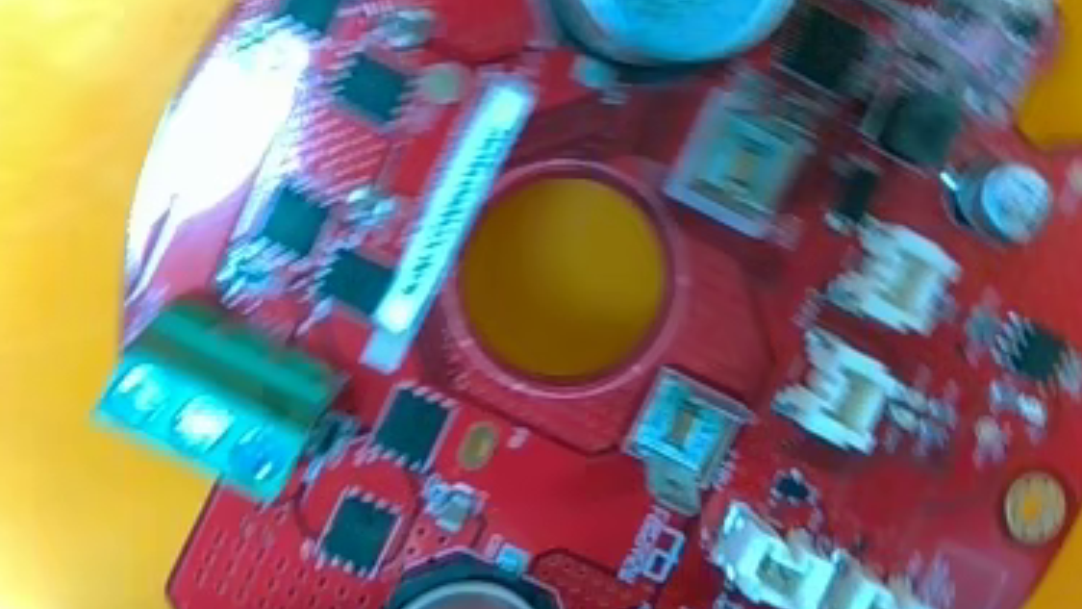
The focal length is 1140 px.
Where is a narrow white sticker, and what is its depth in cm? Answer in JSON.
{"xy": [494, 125], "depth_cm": 10.1}
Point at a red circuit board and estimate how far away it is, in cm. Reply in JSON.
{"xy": [561, 492], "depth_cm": 10.6}
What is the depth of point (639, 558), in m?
0.107
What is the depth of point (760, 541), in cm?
10.8
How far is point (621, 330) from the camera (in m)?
0.107
